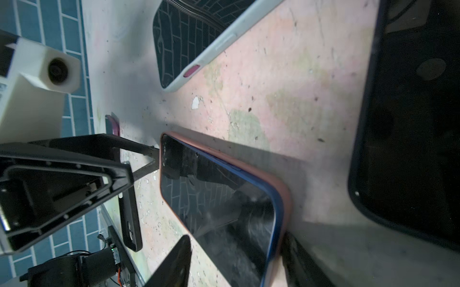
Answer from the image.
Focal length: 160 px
<question>For the dark-cased phone at column 410, row 124 to be deleted by the crop, which half of the frame should be trimmed off, left or right?</question>
<answer>right</answer>
<question>If the image were cropped to keep only x < width / 2, would the dark-cased phone at column 410, row 124 be cut out?</question>
<answer>yes</answer>
